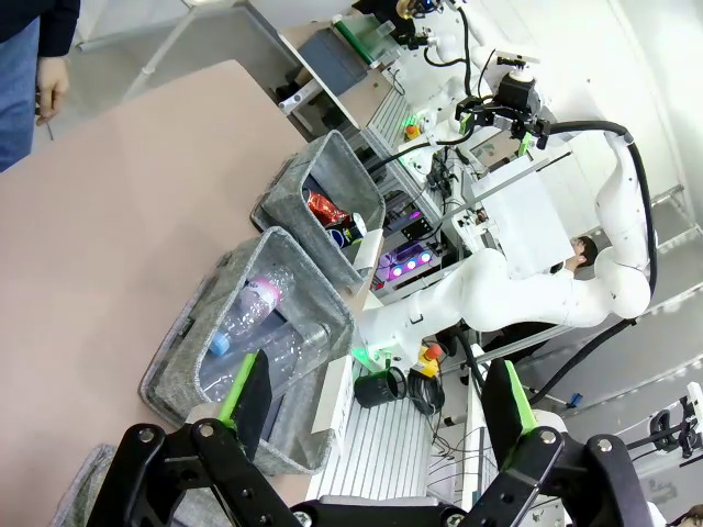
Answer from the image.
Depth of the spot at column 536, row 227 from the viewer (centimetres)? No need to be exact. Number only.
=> 175
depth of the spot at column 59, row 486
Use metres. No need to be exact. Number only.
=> 0.25
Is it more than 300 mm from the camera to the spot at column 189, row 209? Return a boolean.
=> True
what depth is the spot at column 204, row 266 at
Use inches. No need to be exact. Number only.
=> 21
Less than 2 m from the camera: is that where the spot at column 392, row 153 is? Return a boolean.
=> True
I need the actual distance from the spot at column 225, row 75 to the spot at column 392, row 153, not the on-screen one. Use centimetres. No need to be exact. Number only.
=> 92
